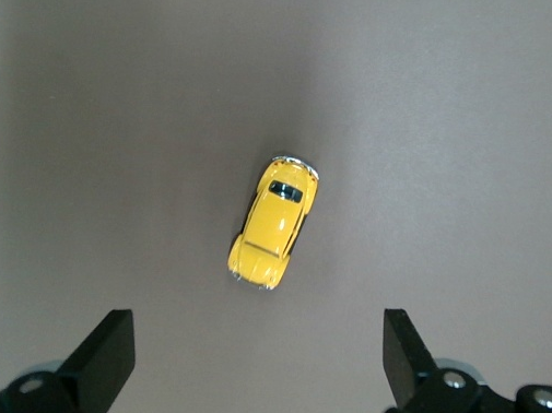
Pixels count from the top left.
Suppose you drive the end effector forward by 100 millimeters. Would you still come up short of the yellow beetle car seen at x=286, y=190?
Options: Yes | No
Yes
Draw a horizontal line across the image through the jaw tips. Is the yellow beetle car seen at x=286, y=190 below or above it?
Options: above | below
above
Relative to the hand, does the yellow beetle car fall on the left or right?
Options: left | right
right
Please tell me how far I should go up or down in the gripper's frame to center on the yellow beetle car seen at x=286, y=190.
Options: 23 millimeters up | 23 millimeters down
23 millimeters up
